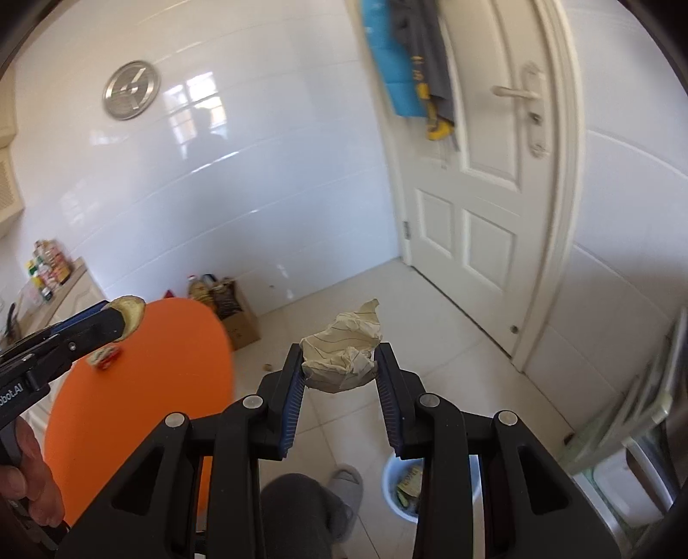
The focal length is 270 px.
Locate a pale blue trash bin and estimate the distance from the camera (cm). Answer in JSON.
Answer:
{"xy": [409, 486], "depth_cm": 56.4}

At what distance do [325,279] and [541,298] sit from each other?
1048 mm

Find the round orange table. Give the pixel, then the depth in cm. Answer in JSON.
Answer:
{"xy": [172, 366], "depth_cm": 31.2}

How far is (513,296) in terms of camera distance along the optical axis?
2.410ft

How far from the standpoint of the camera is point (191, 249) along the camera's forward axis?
3.514ft

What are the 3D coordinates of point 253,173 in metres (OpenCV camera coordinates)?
(-0.350, -0.466, 1.013)

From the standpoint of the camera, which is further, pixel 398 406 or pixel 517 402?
pixel 517 402

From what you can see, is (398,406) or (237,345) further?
(237,345)

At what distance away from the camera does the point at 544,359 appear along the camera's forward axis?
65.5cm

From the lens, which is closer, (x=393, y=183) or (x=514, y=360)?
(x=514, y=360)

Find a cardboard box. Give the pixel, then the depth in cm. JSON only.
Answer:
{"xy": [241, 323], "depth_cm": 115.3}

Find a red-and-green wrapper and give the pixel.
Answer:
[104,357]

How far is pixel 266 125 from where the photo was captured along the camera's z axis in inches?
36.34

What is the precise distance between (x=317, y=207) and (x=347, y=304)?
0.49 m

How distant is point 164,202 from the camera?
0.92 m

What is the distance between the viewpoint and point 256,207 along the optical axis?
43.12 inches

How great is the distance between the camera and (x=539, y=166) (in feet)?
1.48

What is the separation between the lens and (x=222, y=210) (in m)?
1.04

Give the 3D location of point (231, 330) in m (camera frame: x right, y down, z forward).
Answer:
(-0.484, 0.210, 1.148)

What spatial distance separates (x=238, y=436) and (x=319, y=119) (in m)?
1.19

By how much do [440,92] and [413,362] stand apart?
3.034 feet

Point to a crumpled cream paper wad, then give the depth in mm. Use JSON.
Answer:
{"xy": [344, 351], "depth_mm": 115}
